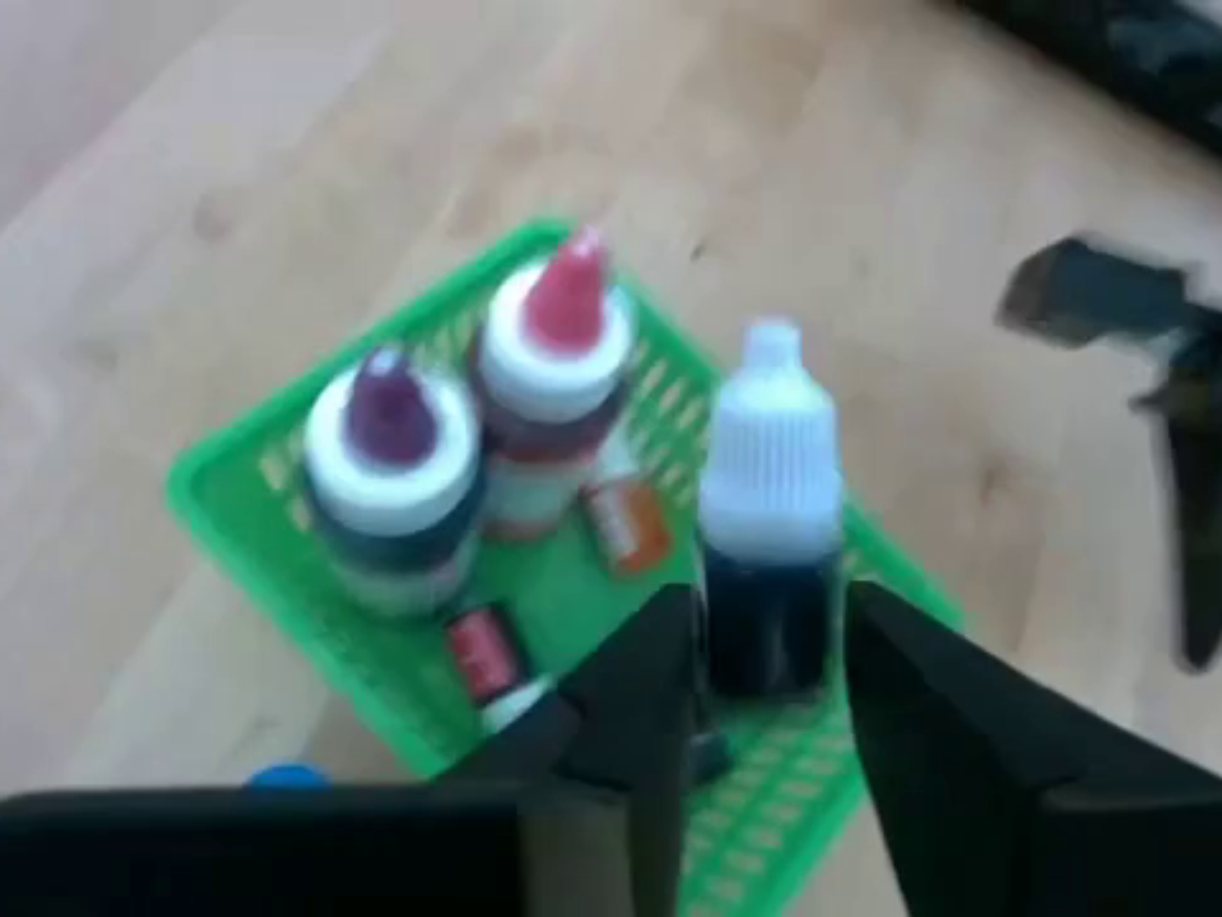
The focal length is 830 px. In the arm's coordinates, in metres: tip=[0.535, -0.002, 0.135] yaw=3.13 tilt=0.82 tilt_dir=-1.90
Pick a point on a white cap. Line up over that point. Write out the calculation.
White cap: at (762, 520)
Where the gripper would land: (763, 610)
Error right in the image ≈ -0.006 m
Error up in the image ≈ 0.007 m
Image right, in the arm's axes = (cos(yaw), sin(yaw)) = (cos(3.13), sin(3.13)) = (-1.000, 0.012)
Image up, in the arm's axes = (-sin(yaw), cos(yaw)) = (-0.012, -1.000)
Move = error right · image right + error up · image up = -0.006 · (-1.000, 0.012) + 0.007 · (-0.012, -1.000) = (0.006, -0.007) m
New position = tip + move = (0.535, -0.002) + (0.006, -0.007) = (0.541, -0.009) m
Length of the move = √(0.006² + (-0.007)²) = 0.009 m
Lined up before moving (within 0.02 m)? 0.009 < 0.02, so yes
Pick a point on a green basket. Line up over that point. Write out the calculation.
Green basket: at (283, 520)
Where the gripper would land: (763, 610)
Error right in the image ≈ -0.074 m
Error up in the image ≈ 0.034 m
Image right, in the arm's axes = (cos(yaw), sin(yaw)) = (cos(3.13), sin(3.13)) = (-1.000, 0.012)
Image up, in the arm's axes = (-sin(yaw), cos(yaw)) = (-0.012, -1.000)
Move = error right · image right + error up · image up = -0.074 · (-1.000, 0.012) + 0.034 · (-0.012, -1.000) = (0.074, -0.035) m
New position = tip + move = (0.535, -0.002) + (0.074, -0.035) = (0.609, -0.037) m
Length of the move = √(0.074² + (-0.035)²) = 0.082 m
Lined up before moving (within 0.02 m)? 0.082 ≥ 0.02, so no
